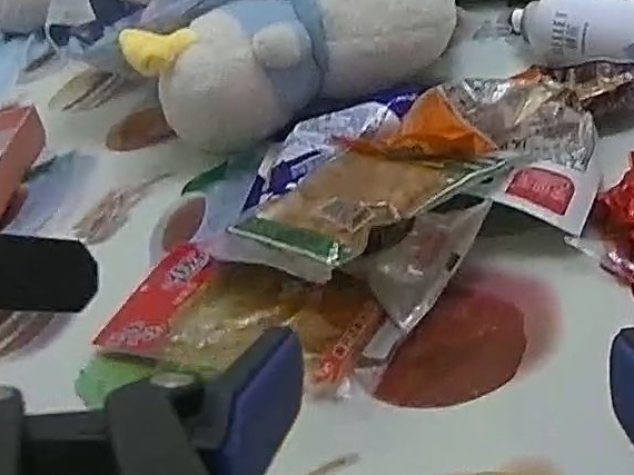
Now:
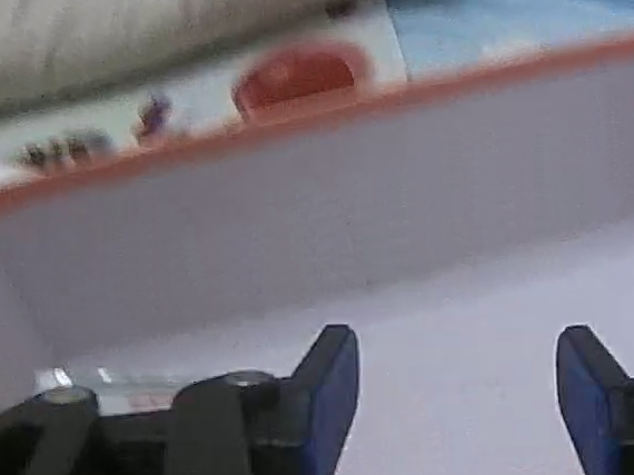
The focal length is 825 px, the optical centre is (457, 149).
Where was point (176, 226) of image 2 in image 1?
out of view
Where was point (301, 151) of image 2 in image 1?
out of view
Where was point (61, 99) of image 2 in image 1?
out of view
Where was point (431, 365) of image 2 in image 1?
out of view
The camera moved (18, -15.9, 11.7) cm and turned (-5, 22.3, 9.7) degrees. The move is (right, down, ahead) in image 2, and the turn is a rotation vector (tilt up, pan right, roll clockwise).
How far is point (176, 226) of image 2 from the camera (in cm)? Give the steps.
In image 1: out of view, so can't triangulate
Estimated depth ≈ 35.4 cm
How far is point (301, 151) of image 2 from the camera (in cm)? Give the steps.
In image 1: out of view, so can't triangulate
Estimated depth ≈ 35.0 cm
